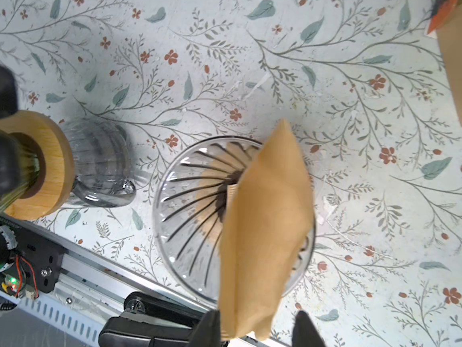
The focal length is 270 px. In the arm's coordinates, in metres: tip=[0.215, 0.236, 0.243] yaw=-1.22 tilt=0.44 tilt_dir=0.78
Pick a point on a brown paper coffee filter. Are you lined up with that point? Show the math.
Brown paper coffee filter: at (265, 229)
Going straight down, the gripper lands at: (272, 267)
Error right in the picture: about -0.003 m
Error up in the picture: about 0.021 m
Picture right, in the arm's axes = (cos(yaw), sin(yaw)) = (cos(-1.22), sin(-1.22)) = (0.344, -0.939)
Picture up, in the arm's axes = (-sin(yaw), cos(yaw)) = (0.939, 0.344)
Move = error right * picture right + error up * picture up = -0.003 * (0.344, -0.939) + 0.021 * (0.939, 0.344) = (0.019, 0.010) m
Goal = tip + move = (0.215, 0.236) + (0.019, 0.010) = (0.234, 0.246) m
Distance to move = sqrt(0.019^2 + 0.010^2) = 0.021 m
Lined up (within 0.02 m)? 0.021 >= 0.02, so no
